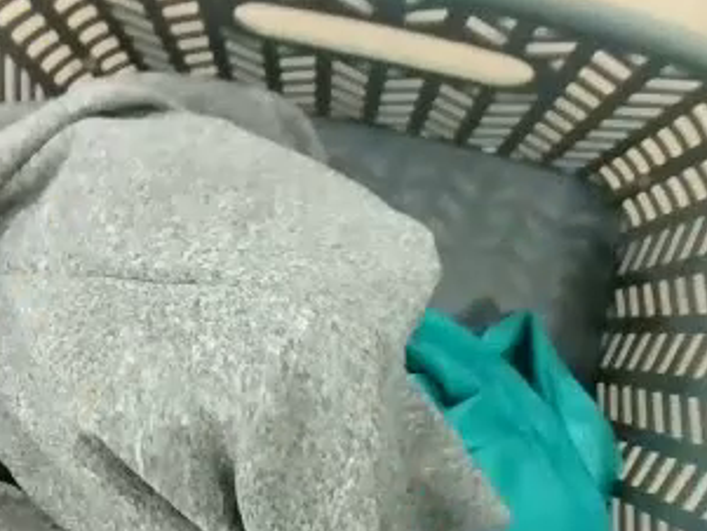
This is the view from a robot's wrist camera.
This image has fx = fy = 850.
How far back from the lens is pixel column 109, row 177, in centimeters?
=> It's 17 cm away.
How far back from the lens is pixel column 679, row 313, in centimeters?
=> It's 24 cm away.
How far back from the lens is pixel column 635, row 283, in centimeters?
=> It's 28 cm away.
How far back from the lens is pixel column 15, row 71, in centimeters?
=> It's 23 cm away.
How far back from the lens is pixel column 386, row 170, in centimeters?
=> It's 31 cm away.
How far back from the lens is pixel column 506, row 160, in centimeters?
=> It's 31 cm away.
